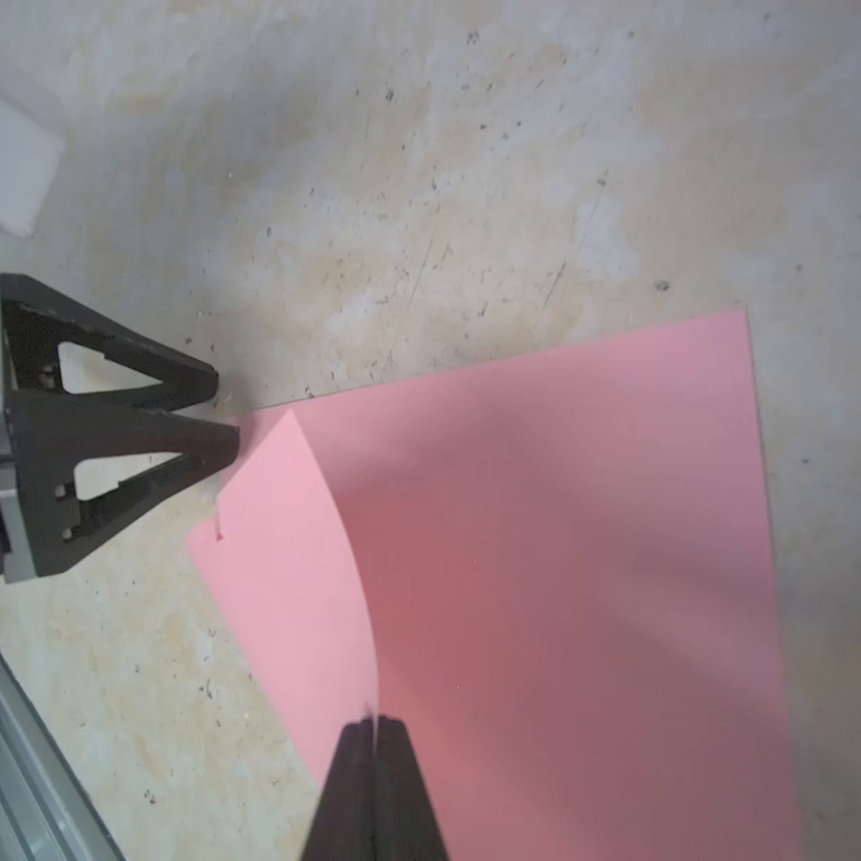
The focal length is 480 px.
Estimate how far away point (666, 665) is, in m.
0.117
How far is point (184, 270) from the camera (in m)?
0.244
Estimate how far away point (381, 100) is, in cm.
18.3
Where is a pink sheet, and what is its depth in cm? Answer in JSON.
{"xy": [547, 518], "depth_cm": 13.4}
